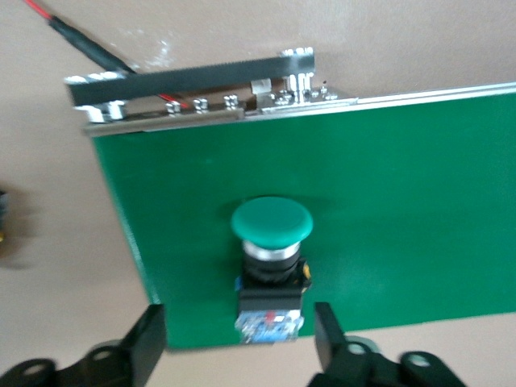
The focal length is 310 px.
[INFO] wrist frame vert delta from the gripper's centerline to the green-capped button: up 5 cm
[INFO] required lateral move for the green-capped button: right
